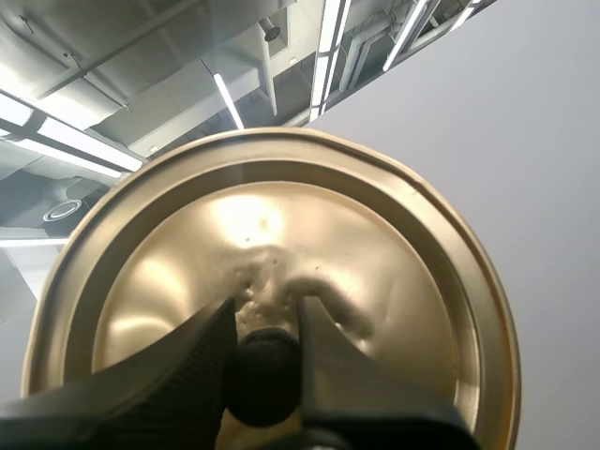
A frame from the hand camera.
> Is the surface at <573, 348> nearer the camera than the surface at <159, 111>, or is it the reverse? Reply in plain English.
Closer: the surface at <573, 348>
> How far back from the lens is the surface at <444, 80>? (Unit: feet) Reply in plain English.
1.5 feet.
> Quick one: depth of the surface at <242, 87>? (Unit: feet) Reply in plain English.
The depth is 10.0 feet.
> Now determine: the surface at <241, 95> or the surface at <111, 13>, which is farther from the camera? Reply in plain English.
That's the surface at <241, 95>.
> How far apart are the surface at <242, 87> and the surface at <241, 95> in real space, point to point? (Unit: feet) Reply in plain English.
Looks like 0.3 feet.
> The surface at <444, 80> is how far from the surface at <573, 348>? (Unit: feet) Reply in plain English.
Best guess: 1.1 feet.
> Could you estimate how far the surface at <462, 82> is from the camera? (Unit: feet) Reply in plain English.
Close to 1.5 feet.
